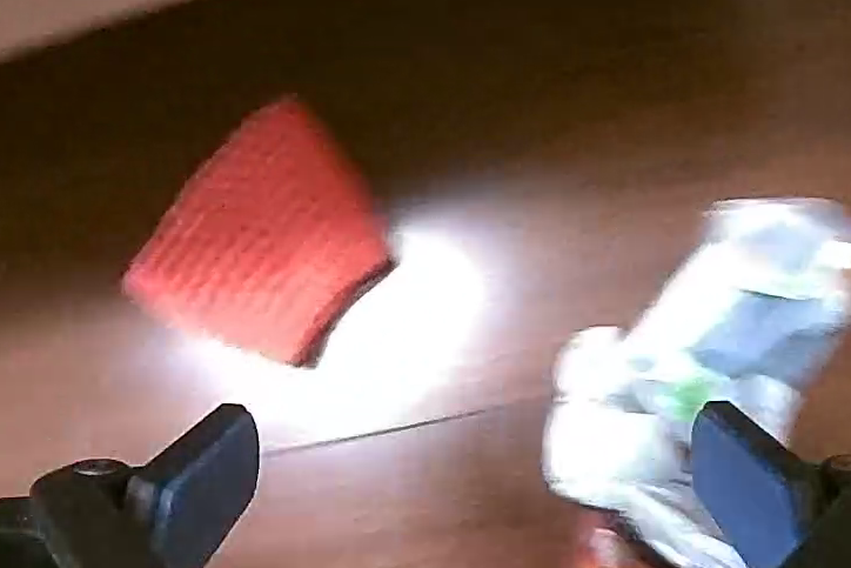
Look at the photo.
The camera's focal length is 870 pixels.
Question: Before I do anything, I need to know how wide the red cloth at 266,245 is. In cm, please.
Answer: 8.7 cm

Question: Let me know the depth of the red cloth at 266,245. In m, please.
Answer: 0.356 m

